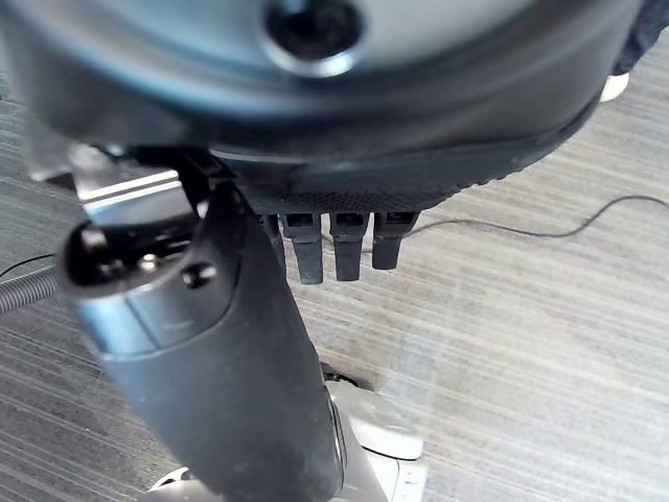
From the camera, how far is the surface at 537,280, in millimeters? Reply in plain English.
I'd estimate 626 mm.
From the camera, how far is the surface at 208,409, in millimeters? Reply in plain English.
I'd estimate 61 mm.
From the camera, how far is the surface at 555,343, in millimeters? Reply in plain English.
I'd estimate 590 mm.
